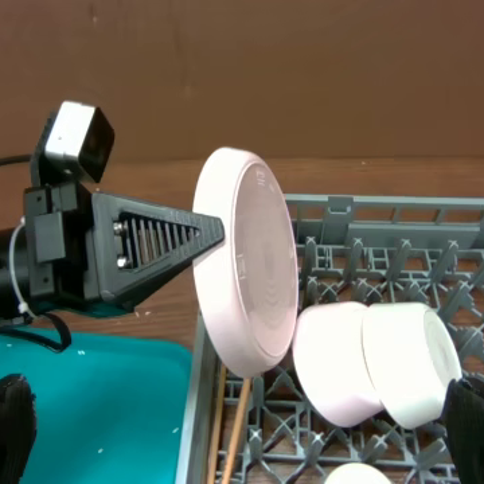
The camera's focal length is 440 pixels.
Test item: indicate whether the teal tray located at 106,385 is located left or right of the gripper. Left.
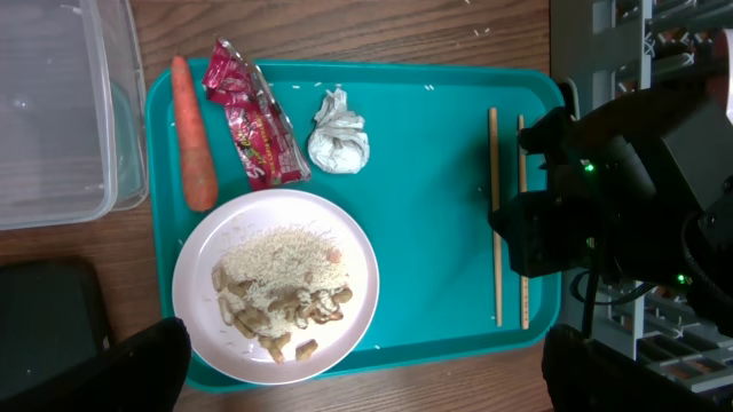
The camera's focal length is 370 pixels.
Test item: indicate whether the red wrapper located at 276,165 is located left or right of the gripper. Left.
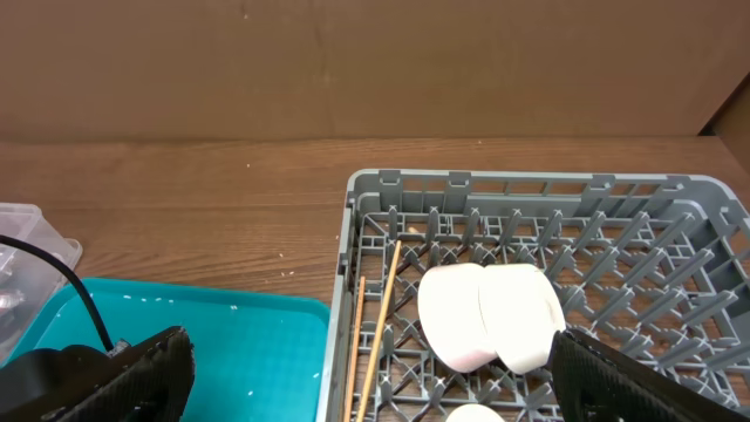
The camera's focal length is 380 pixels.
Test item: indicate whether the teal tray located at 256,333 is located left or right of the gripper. Left.
